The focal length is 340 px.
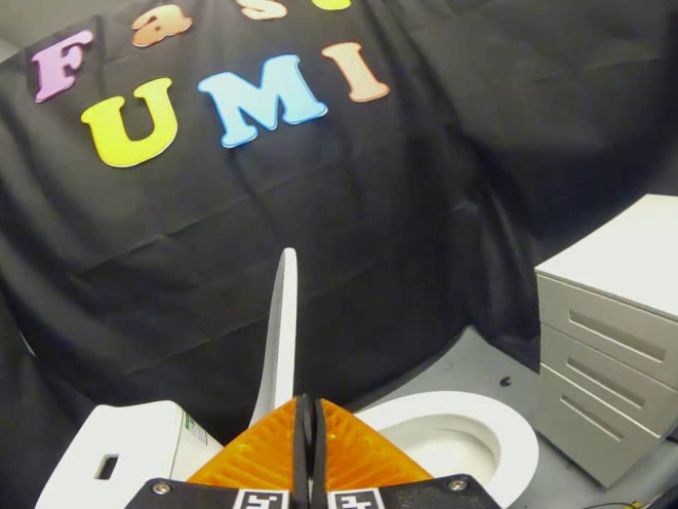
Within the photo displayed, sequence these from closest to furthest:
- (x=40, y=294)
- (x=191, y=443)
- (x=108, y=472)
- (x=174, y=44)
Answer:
(x=108, y=472) < (x=191, y=443) < (x=40, y=294) < (x=174, y=44)

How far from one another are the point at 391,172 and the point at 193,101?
72.5cm

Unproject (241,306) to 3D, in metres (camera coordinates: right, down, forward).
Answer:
(-0.296, 0.182, 0.985)

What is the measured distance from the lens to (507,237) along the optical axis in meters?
1.16

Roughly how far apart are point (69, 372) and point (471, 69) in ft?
5.93

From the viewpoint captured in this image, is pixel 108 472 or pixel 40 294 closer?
pixel 108 472

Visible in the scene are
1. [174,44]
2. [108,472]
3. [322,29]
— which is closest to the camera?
[108,472]

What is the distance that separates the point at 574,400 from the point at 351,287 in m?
0.79

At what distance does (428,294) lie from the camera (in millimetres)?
1237

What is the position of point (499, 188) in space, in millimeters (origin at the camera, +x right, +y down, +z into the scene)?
(587, -277, 1112)

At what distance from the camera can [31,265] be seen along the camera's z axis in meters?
0.74

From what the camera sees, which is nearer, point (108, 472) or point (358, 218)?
point (108, 472)

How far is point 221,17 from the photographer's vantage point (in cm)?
90.1

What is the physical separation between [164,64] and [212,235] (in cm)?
72.7

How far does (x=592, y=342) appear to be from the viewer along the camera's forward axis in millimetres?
413

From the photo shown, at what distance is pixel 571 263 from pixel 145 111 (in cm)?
121.5

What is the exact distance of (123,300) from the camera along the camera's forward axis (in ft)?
2.84

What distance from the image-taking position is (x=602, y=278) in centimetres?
39.1

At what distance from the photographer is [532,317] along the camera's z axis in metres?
1.20

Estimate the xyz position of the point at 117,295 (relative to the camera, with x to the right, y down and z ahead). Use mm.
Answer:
(-672, 140, 859)

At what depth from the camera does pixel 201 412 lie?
95.2 centimetres

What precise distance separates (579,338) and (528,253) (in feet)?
2.48

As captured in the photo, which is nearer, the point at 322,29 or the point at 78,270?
the point at 78,270
